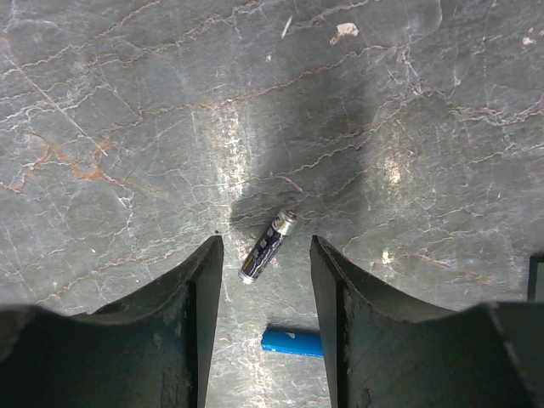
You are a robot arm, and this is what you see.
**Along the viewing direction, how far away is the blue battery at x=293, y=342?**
~172 mm

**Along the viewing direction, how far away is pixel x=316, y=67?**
~133 mm

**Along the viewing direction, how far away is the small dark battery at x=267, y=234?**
~154 mm

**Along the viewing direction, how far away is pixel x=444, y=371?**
~46 mm

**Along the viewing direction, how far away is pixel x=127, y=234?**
~175 mm

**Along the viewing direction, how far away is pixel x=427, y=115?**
~132 mm

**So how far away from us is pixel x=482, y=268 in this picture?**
~149 mm

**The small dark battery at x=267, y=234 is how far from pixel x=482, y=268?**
~99 mm

